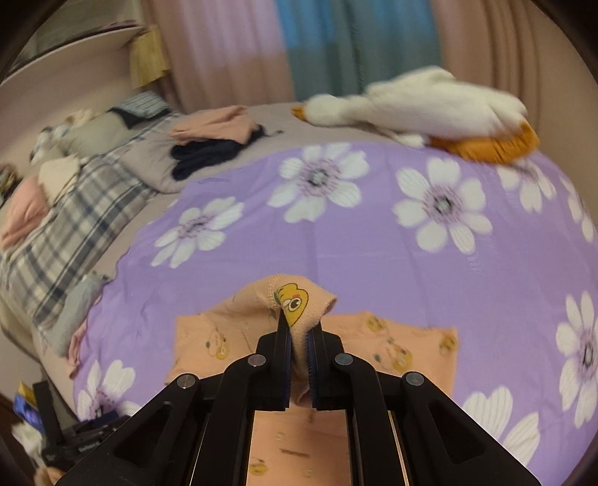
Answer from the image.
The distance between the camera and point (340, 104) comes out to 654 millimetres.
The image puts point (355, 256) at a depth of 375 millimetres.
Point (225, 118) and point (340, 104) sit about 384 millimetres from each other.
